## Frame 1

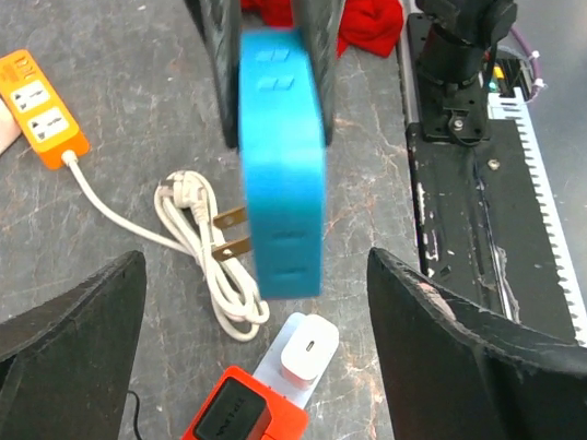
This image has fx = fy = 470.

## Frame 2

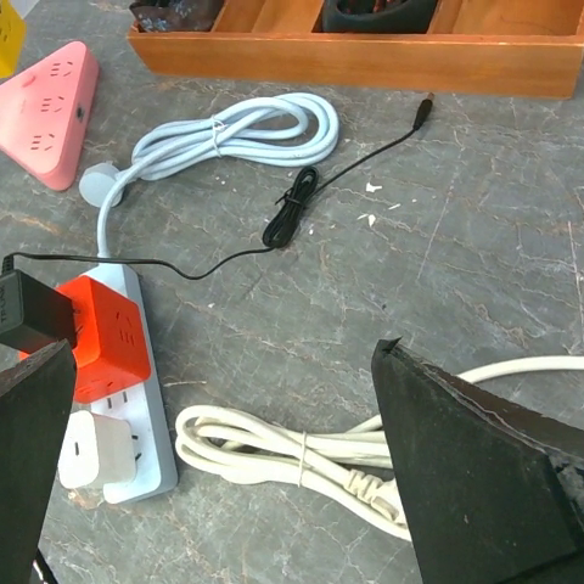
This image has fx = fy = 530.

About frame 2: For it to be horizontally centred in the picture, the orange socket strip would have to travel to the right.
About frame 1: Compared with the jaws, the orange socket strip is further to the left in the image.
